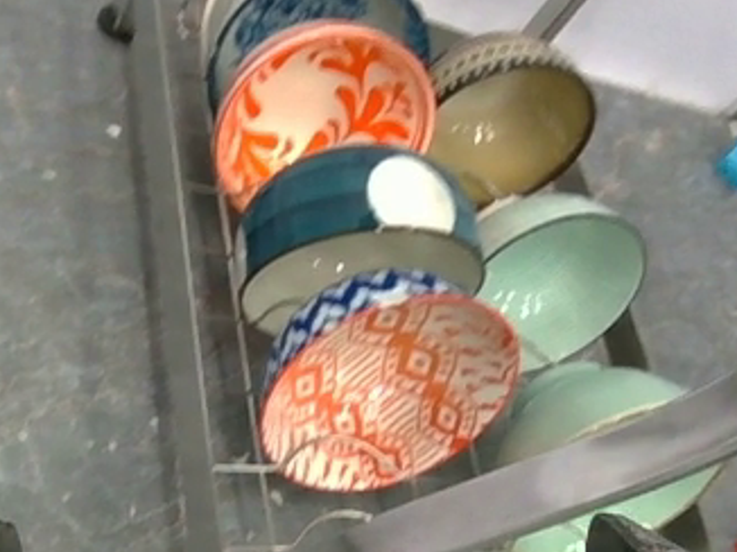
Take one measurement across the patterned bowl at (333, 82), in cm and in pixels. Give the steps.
True span: about 10.7 cm
Edge pixels: (215, 135), (423, 66)
Span in the image = sqrt((423 - 215)^2 + (135 - 66)^2) = 219 px
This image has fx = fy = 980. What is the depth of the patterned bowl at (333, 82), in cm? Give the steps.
Depth = focal length * true span / span in the image = 980 * 10.7 / 219 = 47.9 cm
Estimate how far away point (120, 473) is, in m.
0.447
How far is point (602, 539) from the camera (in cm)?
13.8
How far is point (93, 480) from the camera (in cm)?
43.9
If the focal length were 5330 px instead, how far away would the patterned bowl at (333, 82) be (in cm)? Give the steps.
Depth = focal length * true span / span in the image = 5330 * 10.7 / 219 = 260.4 cm
